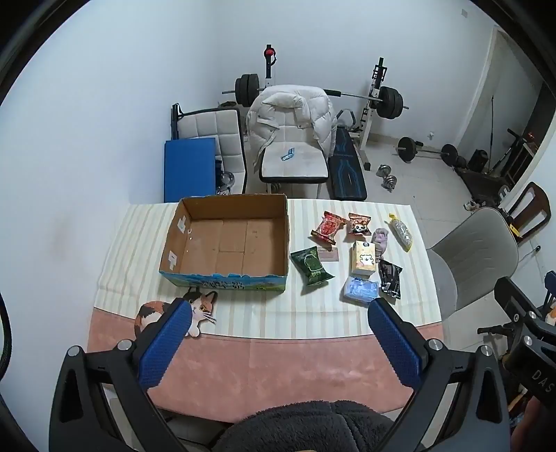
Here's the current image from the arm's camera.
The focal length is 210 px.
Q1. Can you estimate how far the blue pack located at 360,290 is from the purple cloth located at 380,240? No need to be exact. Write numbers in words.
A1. eighteen centimetres

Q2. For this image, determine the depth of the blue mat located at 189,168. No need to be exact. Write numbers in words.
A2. one hundred four centimetres

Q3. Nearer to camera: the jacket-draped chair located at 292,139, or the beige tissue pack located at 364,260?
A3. the beige tissue pack

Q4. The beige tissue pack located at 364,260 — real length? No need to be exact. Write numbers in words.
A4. eleven centimetres

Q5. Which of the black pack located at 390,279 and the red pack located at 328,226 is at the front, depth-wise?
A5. the black pack

